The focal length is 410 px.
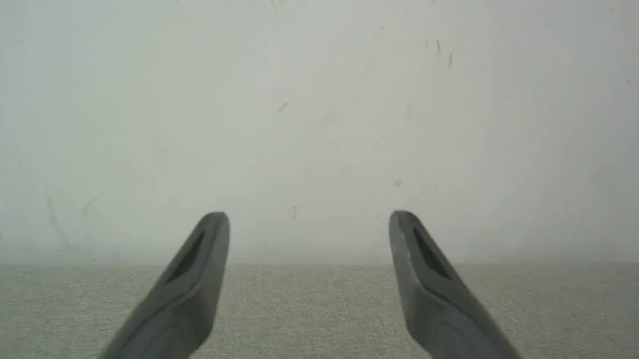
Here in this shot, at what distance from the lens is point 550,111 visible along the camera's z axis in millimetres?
500

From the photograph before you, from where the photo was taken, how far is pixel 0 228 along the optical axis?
41.3 cm

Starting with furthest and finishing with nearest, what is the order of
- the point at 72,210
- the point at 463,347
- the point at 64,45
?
1. the point at 72,210
2. the point at 64,45
3. the point at 463,347

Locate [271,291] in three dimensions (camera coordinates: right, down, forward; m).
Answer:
(-0.038, 0.090, 0.334)

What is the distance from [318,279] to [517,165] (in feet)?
1.05

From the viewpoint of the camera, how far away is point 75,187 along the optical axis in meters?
0.41

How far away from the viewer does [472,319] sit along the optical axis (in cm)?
6.7

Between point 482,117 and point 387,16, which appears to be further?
point 482,117

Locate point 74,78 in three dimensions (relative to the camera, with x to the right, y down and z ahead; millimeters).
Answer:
(-221, -91, 368)

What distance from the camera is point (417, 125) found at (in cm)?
46.6

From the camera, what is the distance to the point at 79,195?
41.6cm

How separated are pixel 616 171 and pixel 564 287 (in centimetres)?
29.7

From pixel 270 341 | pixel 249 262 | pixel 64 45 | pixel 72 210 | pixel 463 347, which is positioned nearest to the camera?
pixel 463 347

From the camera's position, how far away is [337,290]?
0.34 metres

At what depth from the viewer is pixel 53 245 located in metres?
0.43

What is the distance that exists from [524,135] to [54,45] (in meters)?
0.51

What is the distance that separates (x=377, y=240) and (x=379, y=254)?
0.072ft

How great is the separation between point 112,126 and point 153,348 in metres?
0.38

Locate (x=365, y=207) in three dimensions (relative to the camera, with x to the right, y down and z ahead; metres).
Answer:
(0.054, 0.033, 0.496)

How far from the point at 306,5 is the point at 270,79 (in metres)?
0.08

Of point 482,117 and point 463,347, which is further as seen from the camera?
point 482,117

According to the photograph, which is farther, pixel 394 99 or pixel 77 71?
pixel 394 99

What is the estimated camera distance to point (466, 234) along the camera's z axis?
0.55 metres
